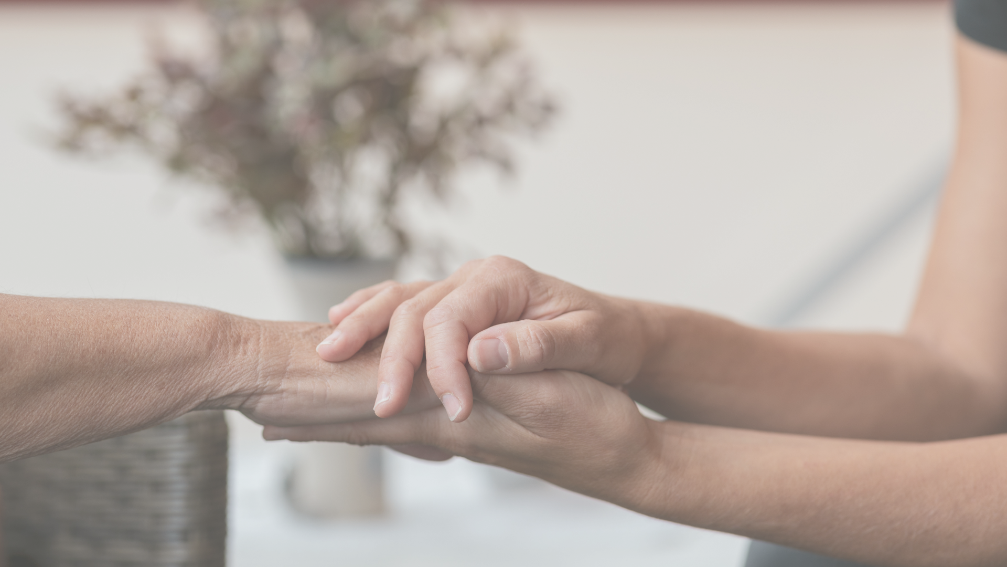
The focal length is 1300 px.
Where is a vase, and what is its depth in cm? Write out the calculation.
Pixel: (334, 461)
Opposite edges: (330, 259), (336, 515)
Apparent size = √((336 − 330)² + (515 − 259)²) = 256 px
Actual size ≈ 22.0 cm
Depth = focal length × actual size ÷ apparent size = 1300 × 22.0 ÷ 256 = 111.7 cm
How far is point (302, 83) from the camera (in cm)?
98.1
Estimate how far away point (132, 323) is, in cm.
51.7
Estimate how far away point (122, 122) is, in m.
0.988
